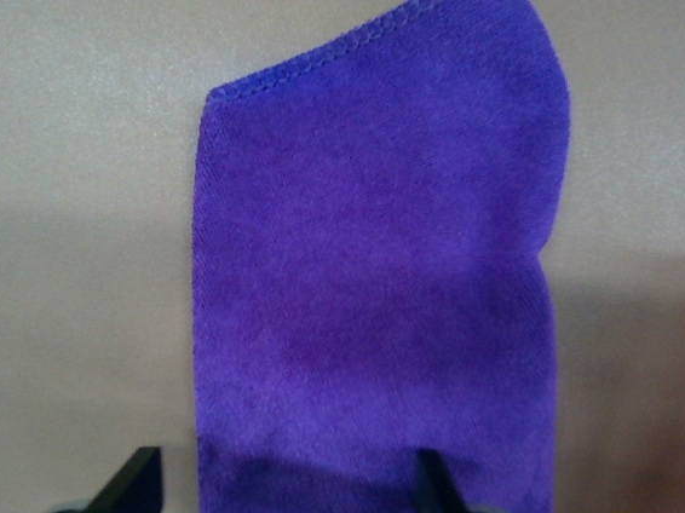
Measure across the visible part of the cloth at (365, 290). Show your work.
True span: about 11.3 cm
Opposite edges: (193, 290), (547, 290)
Span in pixels = 547 - 193 = 354 px
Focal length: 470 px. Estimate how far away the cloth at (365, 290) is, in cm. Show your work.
Depth = focal length * true span / span in pixels = 470 * 11.3 / 354 = 15.0 cm
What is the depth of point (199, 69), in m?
0.150
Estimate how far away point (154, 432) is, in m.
0.173
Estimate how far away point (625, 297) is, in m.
0.156
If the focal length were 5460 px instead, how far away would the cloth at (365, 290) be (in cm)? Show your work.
Depth = focal length * true span / span in pixels = 5460 * 11.3 / 354 = 174.3 cm
